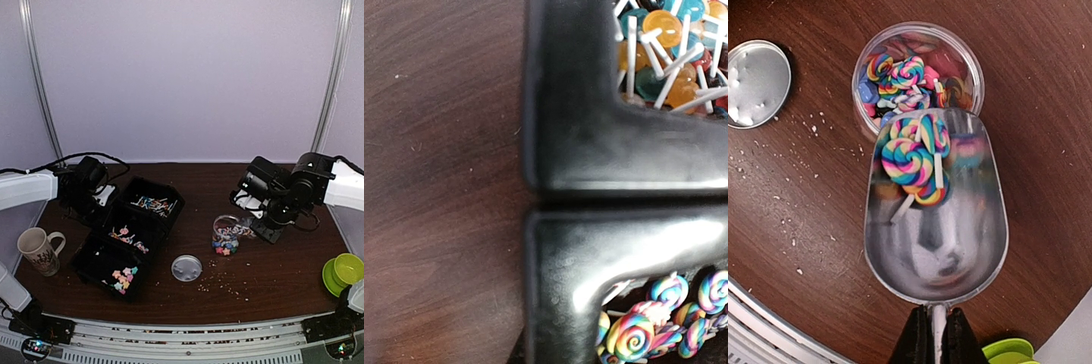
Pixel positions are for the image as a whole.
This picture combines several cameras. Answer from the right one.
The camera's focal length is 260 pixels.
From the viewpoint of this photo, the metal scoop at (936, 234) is 4.0 inches away.
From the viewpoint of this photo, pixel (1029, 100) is 10.8 inches away.
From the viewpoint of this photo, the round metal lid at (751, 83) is 8.2 inches away.
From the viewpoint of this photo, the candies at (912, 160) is 4.6 inches away.
